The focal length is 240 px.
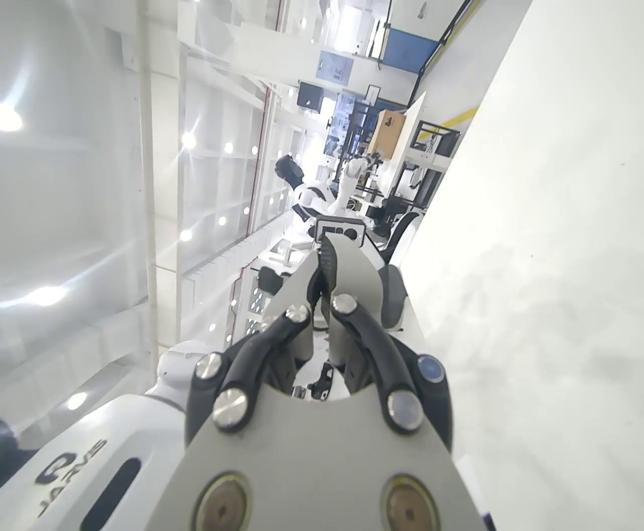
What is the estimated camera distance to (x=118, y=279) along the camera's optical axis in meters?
3.933

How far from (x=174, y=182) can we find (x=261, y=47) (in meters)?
2.800

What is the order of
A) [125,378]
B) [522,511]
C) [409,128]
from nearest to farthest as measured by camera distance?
[522,511]
[409,128]
[125,378]

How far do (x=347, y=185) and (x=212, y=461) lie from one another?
1.481 meters

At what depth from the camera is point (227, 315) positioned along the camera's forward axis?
6.036 metres

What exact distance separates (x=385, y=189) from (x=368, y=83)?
380.7 cm

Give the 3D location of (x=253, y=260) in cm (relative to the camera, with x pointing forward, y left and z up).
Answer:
(603.8, 186.5, -14.1)

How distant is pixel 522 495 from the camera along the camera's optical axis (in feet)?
0.558

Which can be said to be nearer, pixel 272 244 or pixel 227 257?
pixel 227 257

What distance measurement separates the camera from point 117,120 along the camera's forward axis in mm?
3240

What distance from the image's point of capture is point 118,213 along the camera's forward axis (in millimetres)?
3618

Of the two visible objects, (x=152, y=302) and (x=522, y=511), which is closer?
(x=522, y=511)

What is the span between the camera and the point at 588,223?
191mm

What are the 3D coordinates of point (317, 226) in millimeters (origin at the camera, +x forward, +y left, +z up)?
(295, 8, 37)

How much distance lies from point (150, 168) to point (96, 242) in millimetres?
1410

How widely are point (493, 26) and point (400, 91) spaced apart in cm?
254.3

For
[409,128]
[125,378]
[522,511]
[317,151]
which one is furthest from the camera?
[317,151]

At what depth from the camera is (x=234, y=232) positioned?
5846 mm

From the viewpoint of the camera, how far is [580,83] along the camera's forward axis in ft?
0.784

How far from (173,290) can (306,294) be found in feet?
16.474

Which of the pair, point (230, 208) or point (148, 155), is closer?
point (148, 155)

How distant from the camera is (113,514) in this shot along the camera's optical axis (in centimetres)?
25.2

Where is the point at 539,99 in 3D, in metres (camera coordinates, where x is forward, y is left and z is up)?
(0.295, -0.280, 0.203)
